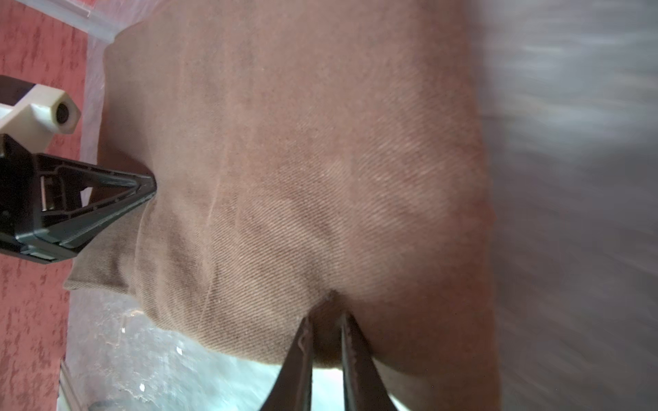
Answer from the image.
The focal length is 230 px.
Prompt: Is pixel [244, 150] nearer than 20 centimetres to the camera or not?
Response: yep

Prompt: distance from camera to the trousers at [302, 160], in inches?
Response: 3.9 inches

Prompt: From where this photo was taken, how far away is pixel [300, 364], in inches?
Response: 2.7 inches

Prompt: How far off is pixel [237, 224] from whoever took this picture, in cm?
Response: 11.7 centimetres

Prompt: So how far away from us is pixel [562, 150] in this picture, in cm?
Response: 7.1 centimetres

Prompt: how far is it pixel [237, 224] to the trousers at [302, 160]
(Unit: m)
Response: 0.048 metres

